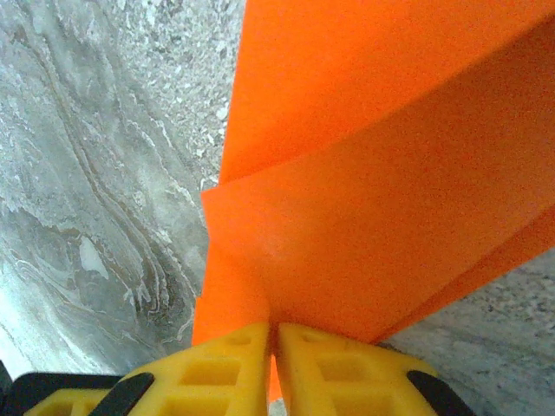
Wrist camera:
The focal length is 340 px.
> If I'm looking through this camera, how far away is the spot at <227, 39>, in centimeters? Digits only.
7.7
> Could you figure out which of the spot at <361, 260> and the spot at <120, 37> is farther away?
spot at <120, 37>
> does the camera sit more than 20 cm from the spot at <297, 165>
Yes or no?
no
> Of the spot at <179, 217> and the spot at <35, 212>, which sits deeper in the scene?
spot at <35, 212>
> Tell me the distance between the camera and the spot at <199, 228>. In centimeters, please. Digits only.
10.0
